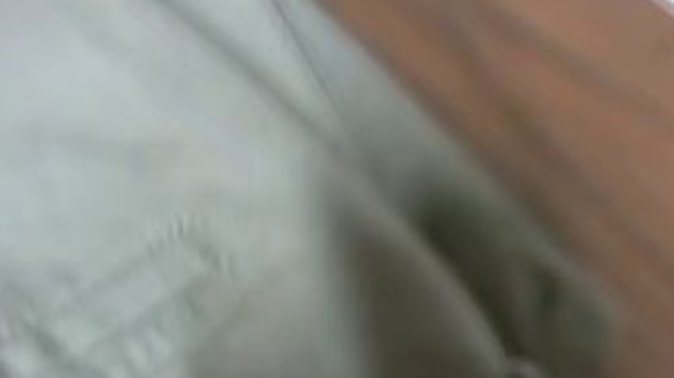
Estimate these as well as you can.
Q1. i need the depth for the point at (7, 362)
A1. approx. 14.1 centimeters

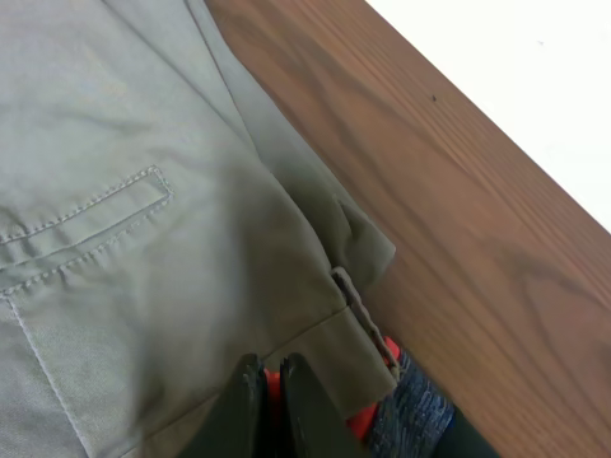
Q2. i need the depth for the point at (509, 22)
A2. approx. 30.0 centimeters

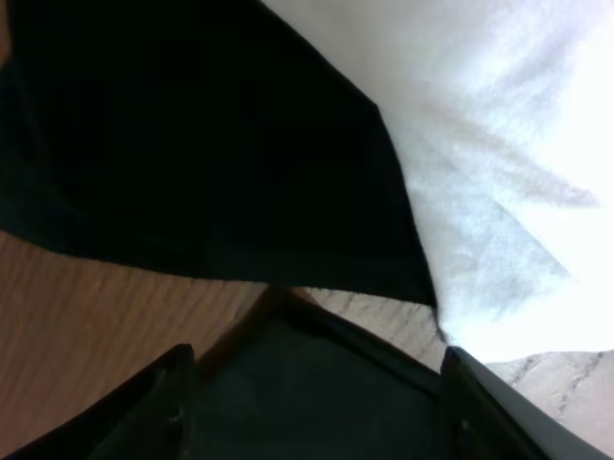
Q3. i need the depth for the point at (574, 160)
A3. approx. 9.1 centimeters

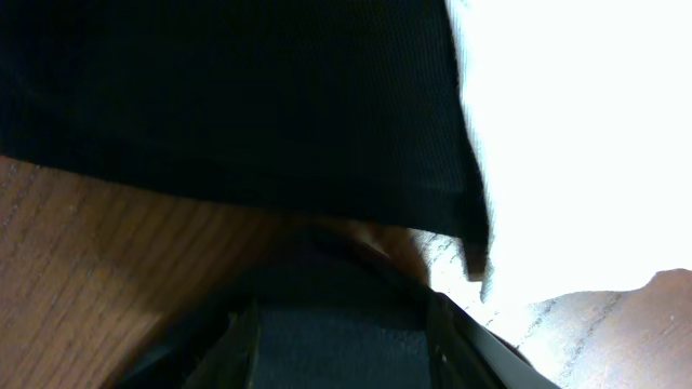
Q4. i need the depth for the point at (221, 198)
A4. approx. 8.2 centimeters

